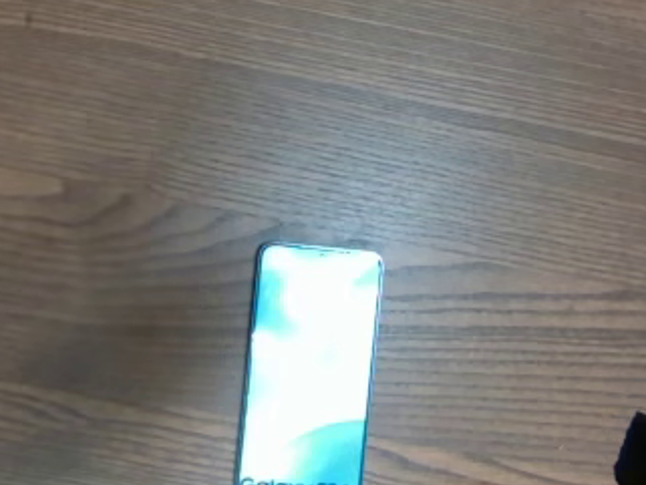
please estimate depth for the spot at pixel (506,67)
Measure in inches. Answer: 16.7 in
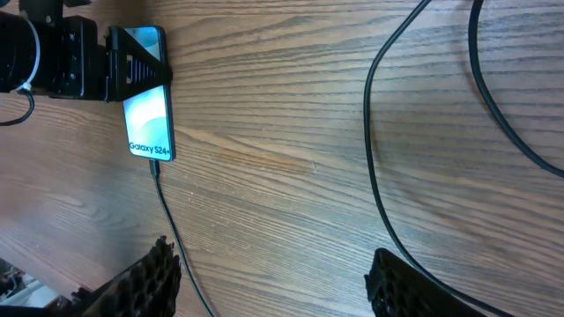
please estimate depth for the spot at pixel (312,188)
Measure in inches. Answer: 11.3 in
